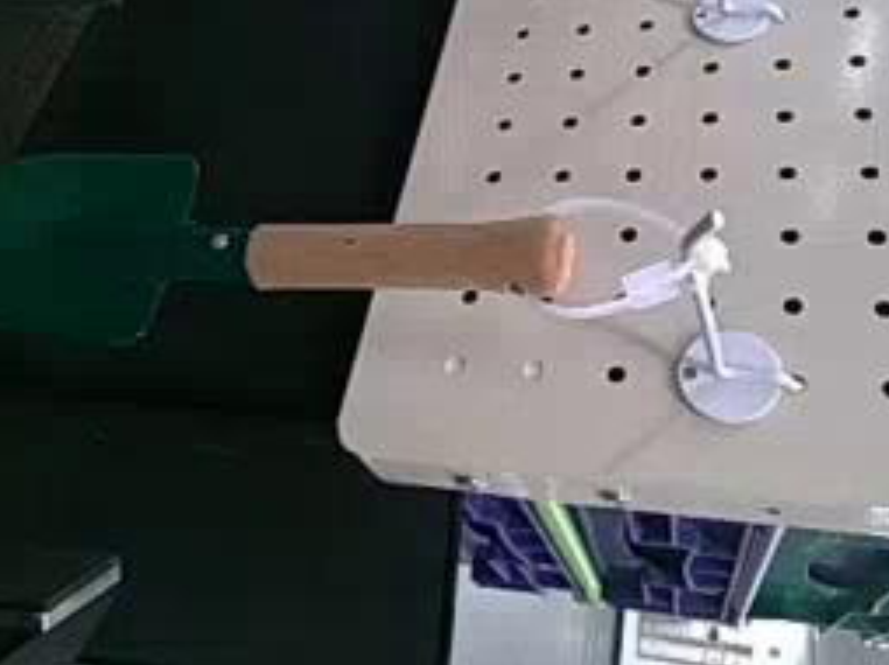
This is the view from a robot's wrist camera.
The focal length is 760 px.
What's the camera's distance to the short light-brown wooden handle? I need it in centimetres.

about 18.1 cm

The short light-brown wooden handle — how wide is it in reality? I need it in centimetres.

about 1.6 cm

